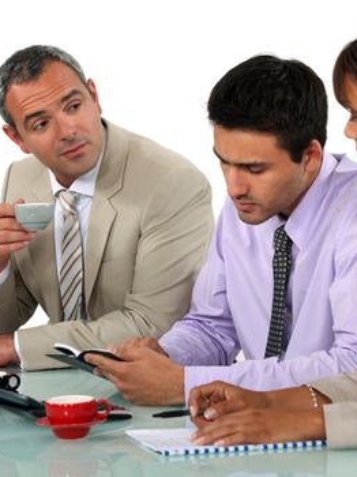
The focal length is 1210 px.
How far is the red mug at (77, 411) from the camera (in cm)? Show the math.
Edges: (44, 411), (110, 408)
True size ≈ 12.6 cm
Apparent size = √((110 - 44)² + (411 - 408)²) = 66 px
Distance from the camera = focal length · true size / apparent size = 1210 · 12.6 / 66 = 231.0 cm
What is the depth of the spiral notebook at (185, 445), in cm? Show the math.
Edges: (135, 441), (325, 443)
True size ≈ 33.8 cm
Apparent size = √((325 - 135)² + (443 - 441)²) = 190 px
Distance from the camera = focal length · true size / apparent size = 1210 · 33.8 / 190 = 215.3 cm
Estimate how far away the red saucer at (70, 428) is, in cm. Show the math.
Edges: (36, 420), (104, 421)
True size ≈ 13.0 cm
Apparent size = √((104 - 36)² + (421 - 420)²) = 68 px
Distance from the camera = focal length · true size / apparent size = 1210 · 13.0 / 68 = 231.3 cm
